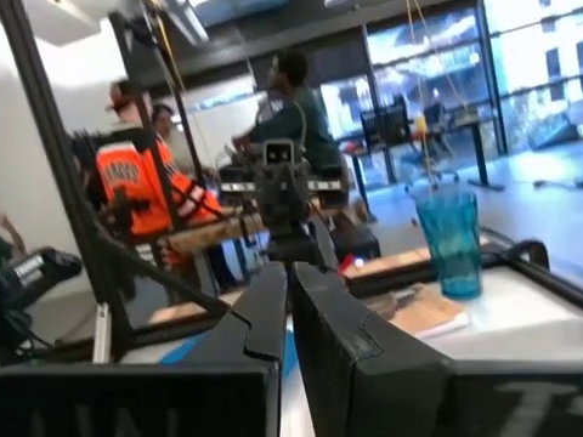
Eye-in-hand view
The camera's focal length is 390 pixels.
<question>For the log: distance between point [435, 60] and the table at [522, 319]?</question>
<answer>3954 mm</answer>
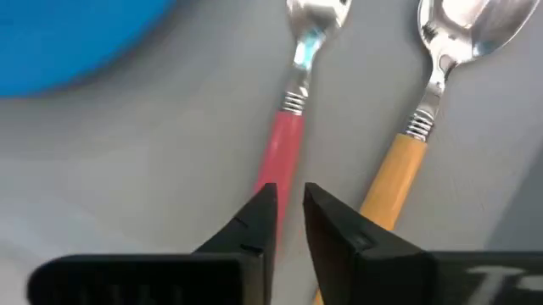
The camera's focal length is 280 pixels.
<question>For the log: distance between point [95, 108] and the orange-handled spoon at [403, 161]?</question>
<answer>161 mm</answer>
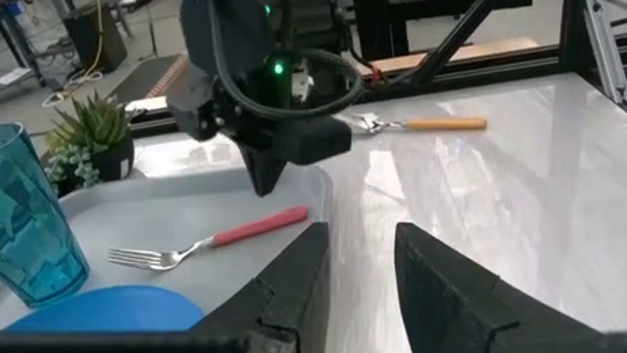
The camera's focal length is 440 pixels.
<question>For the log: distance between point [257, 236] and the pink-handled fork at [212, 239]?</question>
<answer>45 mm</answer>
